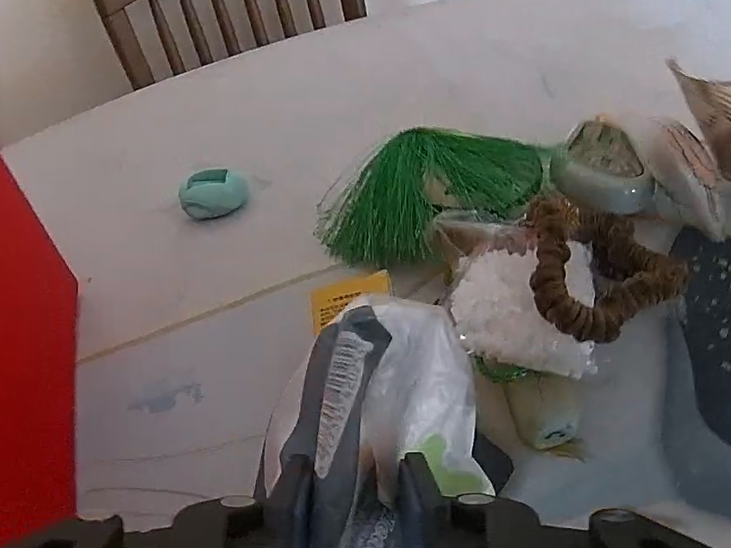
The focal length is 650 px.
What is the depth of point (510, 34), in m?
0.459
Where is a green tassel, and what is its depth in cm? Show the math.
Location: (377, 222)
Opposite edges: (320, 241), (522, 143)
Size in the image = √((522 − 320)² + (241 − 143)²) = 225 px
True size ≈ 11.0 cm
Distance from the camera = focal length × true size / size in the image = 650 × 11.0 / 225 = 31.8 cm
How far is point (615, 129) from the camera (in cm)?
31.2
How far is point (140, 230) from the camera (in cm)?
36.6
